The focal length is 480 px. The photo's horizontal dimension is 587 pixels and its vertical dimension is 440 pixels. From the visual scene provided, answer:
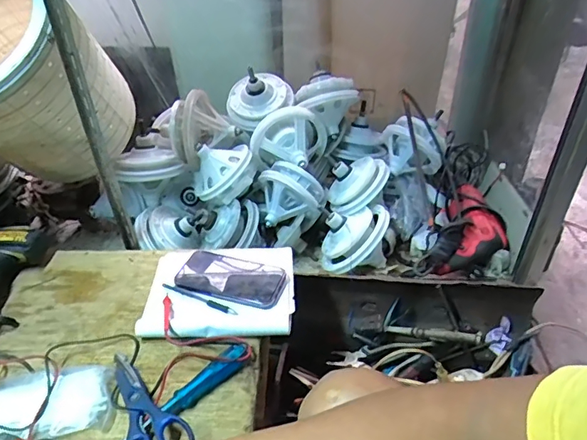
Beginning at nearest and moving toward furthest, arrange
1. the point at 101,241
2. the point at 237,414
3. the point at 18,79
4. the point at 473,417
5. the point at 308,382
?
1. the point at 473,417
2. the point at 237,414
3. the point at 18,79
4. the point at 308,382
5. the point at 101,241

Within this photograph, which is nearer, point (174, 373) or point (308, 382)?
point (174, 373)

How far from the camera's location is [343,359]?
883 mm

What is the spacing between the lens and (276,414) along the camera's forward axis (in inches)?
32.37

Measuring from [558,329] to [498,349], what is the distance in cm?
17.4

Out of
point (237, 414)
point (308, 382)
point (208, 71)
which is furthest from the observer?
point (208, 71)

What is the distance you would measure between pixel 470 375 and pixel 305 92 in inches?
24.88

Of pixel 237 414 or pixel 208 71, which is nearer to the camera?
pixel 237 414

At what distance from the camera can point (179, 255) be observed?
795 mm

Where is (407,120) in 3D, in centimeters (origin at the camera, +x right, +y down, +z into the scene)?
(23.5, -20.6, 99.4)

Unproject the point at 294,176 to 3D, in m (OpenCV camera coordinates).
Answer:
(0.002, -0.087, 0.964)

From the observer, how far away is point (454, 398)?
1.205ft

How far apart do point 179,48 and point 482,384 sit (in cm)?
120.8

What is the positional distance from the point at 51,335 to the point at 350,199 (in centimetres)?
59.7

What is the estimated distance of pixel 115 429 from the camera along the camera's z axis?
1.890 ft

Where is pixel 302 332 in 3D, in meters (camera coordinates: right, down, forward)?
(0.017, 0.213, 0.911)

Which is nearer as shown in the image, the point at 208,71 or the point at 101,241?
the point at 101,241

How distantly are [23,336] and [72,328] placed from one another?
6.8 cm

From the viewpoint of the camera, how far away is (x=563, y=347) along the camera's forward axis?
96.3 cm

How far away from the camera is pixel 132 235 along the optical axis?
2.992ft

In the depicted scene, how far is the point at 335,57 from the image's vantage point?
3.950 ft

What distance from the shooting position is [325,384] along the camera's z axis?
17.96 inches

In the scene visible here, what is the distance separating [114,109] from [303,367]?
1.948 feet
